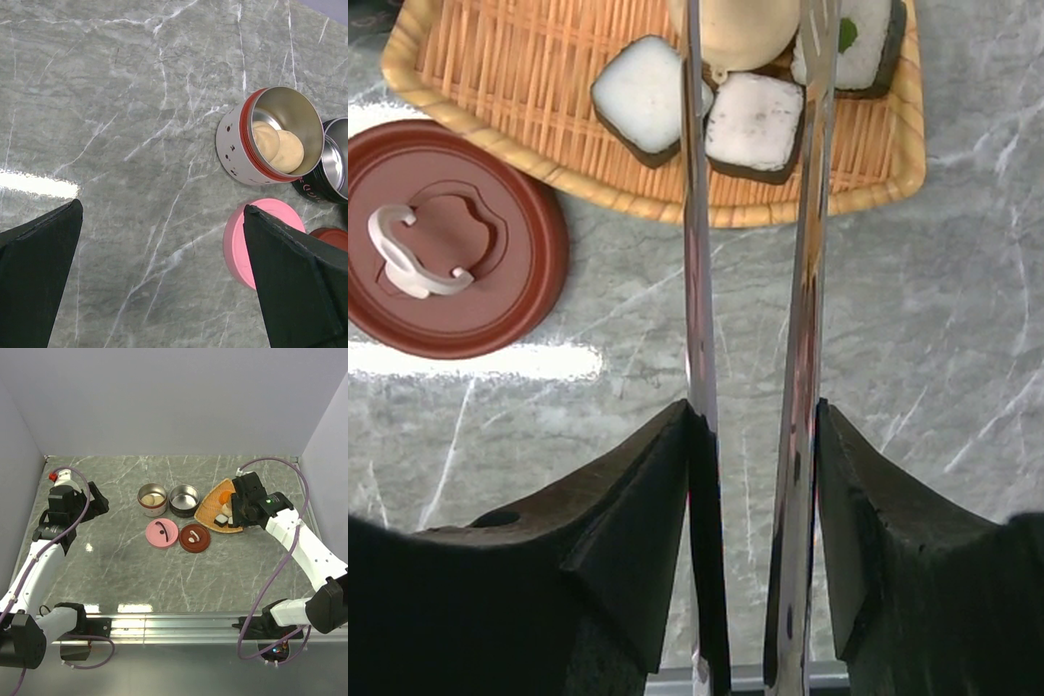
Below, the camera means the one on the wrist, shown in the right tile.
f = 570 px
By how much should the gripper move forward to bring its tips level with the brown lid near (435,239) (inches)? Leave out the unit.
5.0
How far do the fingertips need to slide left or right to match up with the brown lid near (435,239) (inches)? Leave out the unit. Count right as positive.
-6.1
Am I to the right of the cream ball near (731,29), meaning I should slide left?
Yes
What forward distance along the gripper's pointing direction separates the fingertips from the woven tray near (500,74) (inches)? Leave out the unit.
6.5
How far in front of the tool tip does the cream ball near (731,29) sit along the tool axis, ignoring sideways offset (inches)? Leave out the unit.
6.7
